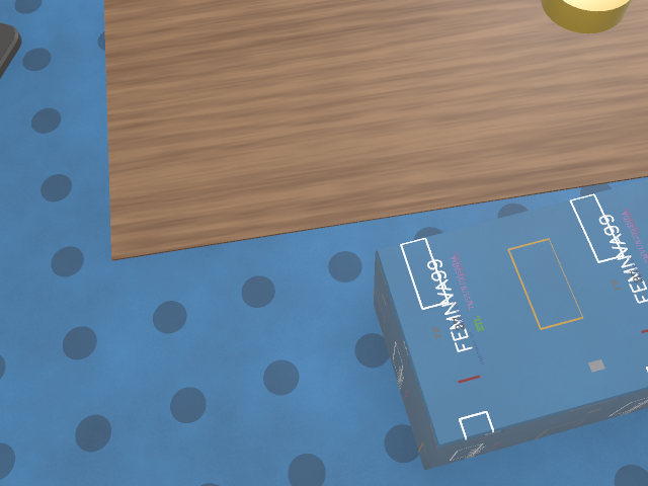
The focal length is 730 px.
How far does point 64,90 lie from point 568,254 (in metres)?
0.307

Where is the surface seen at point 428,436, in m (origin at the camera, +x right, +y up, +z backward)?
(0.042, -0.078, -0.293)

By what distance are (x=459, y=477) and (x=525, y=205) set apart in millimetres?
148

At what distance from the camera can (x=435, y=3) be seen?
0.449m

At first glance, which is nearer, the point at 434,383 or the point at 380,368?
the point at 434,383

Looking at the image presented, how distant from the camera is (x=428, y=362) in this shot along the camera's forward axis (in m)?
0.288

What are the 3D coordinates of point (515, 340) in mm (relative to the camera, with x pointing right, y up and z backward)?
(76, -39, -290)

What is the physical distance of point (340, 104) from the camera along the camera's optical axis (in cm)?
42.2

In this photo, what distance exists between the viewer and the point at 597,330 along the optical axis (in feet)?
0.950

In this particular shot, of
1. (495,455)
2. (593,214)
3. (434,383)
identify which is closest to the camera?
(434,383)

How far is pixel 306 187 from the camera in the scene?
1.315 feet

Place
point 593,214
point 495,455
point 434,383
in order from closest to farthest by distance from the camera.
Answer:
point 434,383 < point 593,214 < point 495,455

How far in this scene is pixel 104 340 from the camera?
37.2 cm

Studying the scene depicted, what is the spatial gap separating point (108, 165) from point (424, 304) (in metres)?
0.212

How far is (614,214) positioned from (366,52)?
7.49 inches

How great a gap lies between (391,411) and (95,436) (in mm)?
143

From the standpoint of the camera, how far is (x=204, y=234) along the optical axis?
0.392 metres

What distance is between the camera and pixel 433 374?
0.286m

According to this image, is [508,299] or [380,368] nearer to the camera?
[508,299]

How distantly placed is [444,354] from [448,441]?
0.111ft

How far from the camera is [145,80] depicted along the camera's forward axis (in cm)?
43.6

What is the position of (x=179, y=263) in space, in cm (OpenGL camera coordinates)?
(-7.7, -1.1, -38.7)

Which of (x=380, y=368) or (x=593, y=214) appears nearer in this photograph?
(x=593, y=214)
